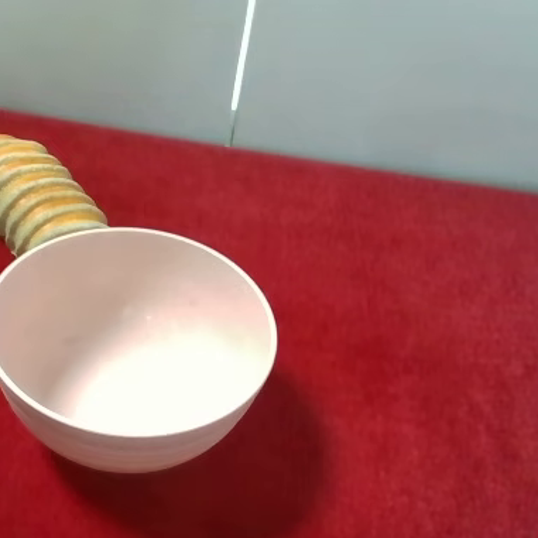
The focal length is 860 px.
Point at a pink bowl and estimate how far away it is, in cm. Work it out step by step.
Pixel: (129, 345)
Endpoints: (10, 404), (254, 282)
Size in pixels = sqrt((254 - 10)**2 + (404 - 282)**2) = 273 px
Real size ~ 14.3 cm
Distance = focal length * real size / size in pixels = 860 * 14.3 / 273 = 45.0 cm
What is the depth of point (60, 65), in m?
0.660
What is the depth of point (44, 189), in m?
0.539
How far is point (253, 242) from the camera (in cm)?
59.3
